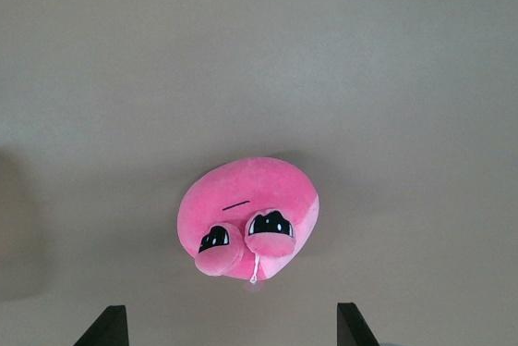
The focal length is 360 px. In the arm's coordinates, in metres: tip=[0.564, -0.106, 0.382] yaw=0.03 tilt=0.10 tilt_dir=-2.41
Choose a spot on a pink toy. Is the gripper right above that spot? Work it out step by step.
Pink toy: pixel (248, 216)
Where the gripper would land: (261, 190)
Gap right in the picture ≈ -0.014 m
Gap up in the picture ≈ -0.026 m
Picture right, in the arm's axes = (cos(yaw), sin(yaw)) = (cos(0.03), sin(0.03)) = (1.000, 0.030)
Picture up, in the arm's axes = (-sin(yaw), cos(yaw)) = (-0.030, 1.000)
Move = gap right × picture right + gap up × picture up = -0.014 × (1.000, 0.030) + (-0.026) × (-0.030, 1.000) = (-0.013, -0.026) m
Goal = tip + move = (0.564, -0.106) + (-0.013, -0.026) = (0.551, -0.132) m
Length of the move = √((-0.013)² + (-0.026)²) = 0.029 m
Lined up (within 0.02 m)? 0.029 ≥ 0.02, so no
